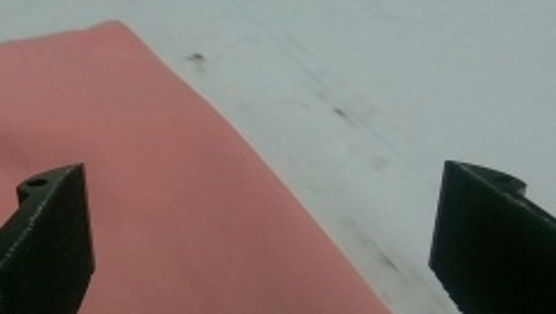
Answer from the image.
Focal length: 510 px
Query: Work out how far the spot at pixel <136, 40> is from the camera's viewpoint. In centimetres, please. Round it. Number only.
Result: 25
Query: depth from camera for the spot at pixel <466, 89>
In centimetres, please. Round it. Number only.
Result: 25
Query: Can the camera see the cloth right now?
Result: Yes.
